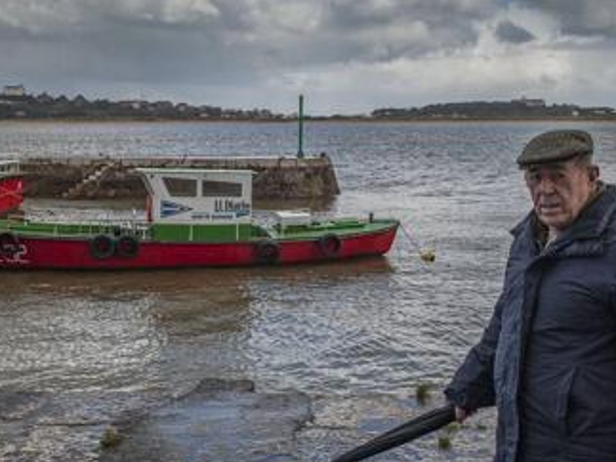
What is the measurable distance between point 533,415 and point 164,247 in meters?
16.1

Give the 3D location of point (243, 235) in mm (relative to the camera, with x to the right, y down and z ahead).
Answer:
(-1628, 117, 18832)

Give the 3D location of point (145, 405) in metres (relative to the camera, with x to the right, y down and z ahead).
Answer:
(-1.45, 1.56, 6.76)

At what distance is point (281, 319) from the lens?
1408 centimetres

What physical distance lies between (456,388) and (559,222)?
90 cm

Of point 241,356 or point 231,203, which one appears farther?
point 231,203

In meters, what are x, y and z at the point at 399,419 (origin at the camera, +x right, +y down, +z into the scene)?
(0.74, 1.54, 6.37)

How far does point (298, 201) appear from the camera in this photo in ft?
124

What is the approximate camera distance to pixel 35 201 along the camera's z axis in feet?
123

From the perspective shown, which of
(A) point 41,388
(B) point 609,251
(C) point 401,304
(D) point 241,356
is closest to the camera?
(B) point 609,251

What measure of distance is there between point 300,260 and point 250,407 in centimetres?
1260

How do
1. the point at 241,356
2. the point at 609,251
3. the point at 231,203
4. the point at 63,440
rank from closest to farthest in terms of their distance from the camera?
the point at 609,251, the point at 63,440, the point at 241,356, the point at 231,203

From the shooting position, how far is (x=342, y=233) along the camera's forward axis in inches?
777

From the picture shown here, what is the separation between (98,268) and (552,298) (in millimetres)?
16602

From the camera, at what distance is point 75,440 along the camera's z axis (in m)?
5.64

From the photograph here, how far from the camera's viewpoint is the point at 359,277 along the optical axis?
60.4 feet

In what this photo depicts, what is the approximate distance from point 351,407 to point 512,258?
12.6ft

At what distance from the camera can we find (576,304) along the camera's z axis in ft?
8.75

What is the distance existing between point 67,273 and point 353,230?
7386 millimetres

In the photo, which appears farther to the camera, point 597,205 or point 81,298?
point 81,298

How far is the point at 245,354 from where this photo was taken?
11.6 m

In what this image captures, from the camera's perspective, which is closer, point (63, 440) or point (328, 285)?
point (63, 440)

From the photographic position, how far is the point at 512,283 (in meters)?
2.98
